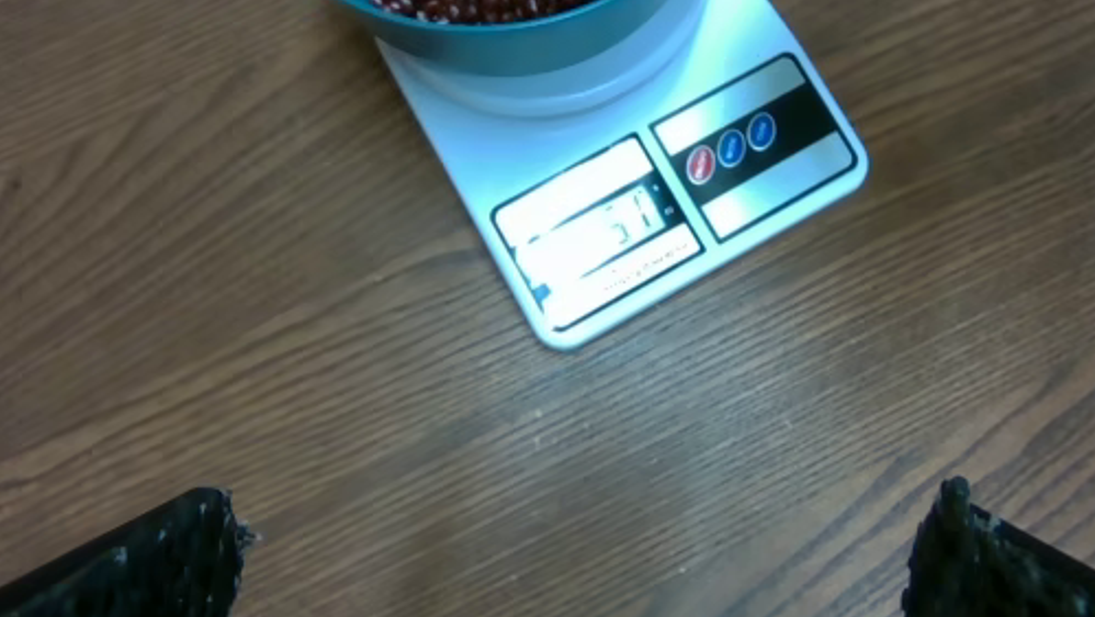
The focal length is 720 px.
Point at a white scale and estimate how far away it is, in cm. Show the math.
Pixel: (635, 163)
Edge pixels: (466, 203), (787, 27)
Apparent span = √((787 - 466)² + (203 - 27)²) = 366 px
True span ≈ 15.1 cm
Distance from the camera = focal length × true span / apparent span = 720 × 15.1 / 366 = 29.7 cm
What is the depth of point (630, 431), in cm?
27.9
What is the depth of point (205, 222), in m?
0.308
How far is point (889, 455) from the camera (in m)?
0.273
